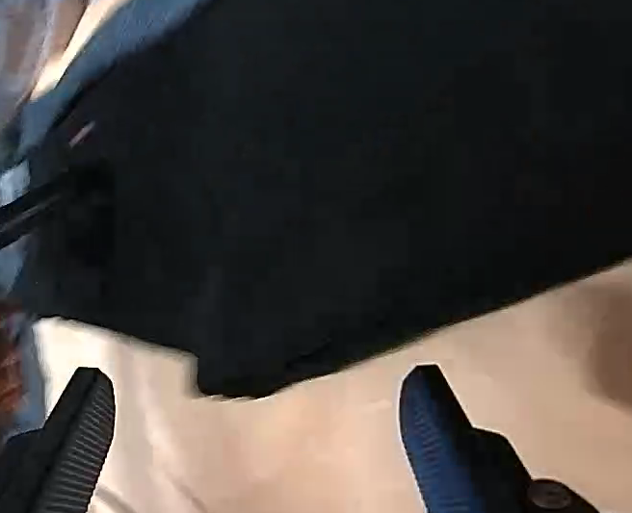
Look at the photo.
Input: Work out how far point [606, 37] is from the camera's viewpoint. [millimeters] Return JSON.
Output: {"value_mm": 124}
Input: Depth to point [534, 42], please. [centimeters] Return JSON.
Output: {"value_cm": 13.9}
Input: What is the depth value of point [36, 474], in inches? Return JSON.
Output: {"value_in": 3.2}
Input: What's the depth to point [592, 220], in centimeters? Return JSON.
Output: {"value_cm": 13.5}
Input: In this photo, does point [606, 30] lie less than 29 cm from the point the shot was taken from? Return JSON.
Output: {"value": true}
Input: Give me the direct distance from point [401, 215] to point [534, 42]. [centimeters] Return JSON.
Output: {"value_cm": 6.8}
